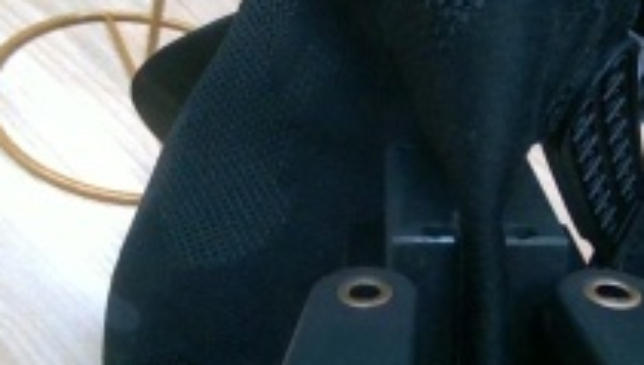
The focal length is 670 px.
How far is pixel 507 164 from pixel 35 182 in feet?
0.934

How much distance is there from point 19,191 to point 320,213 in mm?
244

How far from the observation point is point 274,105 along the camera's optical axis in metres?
0.119

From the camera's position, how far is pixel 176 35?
435 millimetres

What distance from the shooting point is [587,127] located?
0.102m

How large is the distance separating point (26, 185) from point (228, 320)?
23.5 centimetres

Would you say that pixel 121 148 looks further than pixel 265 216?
Yes

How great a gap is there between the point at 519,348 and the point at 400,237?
19 mm

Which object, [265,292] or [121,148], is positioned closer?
[265,292]

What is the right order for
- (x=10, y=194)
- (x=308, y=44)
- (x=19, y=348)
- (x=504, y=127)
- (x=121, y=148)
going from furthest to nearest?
(x=121, y=148) → (x=10, y=194) → (x=19, y=348) → (x=308, y=44) → (x=504, y=127)

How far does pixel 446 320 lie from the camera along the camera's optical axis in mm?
81

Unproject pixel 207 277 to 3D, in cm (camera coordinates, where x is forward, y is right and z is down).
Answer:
(11.9, -2.0, 1.6)

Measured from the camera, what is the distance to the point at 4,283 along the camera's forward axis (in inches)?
11.17

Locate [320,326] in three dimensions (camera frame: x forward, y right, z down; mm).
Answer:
(68, 0, 14)

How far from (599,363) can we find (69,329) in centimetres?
25.4

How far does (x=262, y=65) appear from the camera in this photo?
0.120 m

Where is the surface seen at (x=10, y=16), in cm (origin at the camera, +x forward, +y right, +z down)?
(40.1, -18.0, -9.7)

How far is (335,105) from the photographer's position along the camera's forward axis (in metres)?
0.113

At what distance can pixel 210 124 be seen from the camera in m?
0.123

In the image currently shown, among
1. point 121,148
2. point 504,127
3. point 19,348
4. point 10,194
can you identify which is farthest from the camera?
point 121,148

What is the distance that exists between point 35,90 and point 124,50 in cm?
6.0

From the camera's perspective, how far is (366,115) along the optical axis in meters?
0.111
